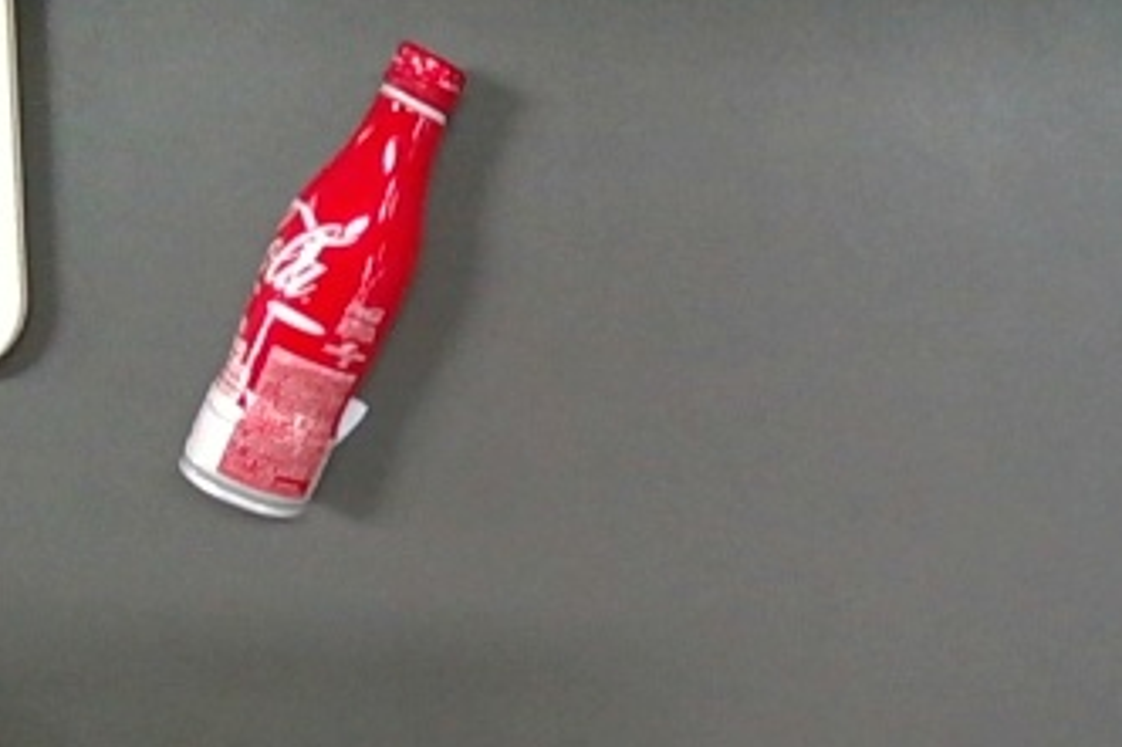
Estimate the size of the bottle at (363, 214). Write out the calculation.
Physical size ~ 18.7 cm
Opposite edges: (227, 503), (438, 56)
Size in the image = sqrt((438 - 227)**2 + (503 - 56)**2) = 494 px
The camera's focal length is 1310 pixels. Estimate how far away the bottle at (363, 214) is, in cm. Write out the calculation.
Distance from the camera = focal length * physical size / size in the image = 1310 * 18.7 / 494 = 49.6 cm
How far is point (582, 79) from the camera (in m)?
0.515
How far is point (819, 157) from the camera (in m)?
0.515
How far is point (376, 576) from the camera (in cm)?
55.7
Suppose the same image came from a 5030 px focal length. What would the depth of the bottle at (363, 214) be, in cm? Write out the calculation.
Distance from the camera = focal length * physical size / size in the image = 5030 * 18.7 / 494 = 190.4 cm
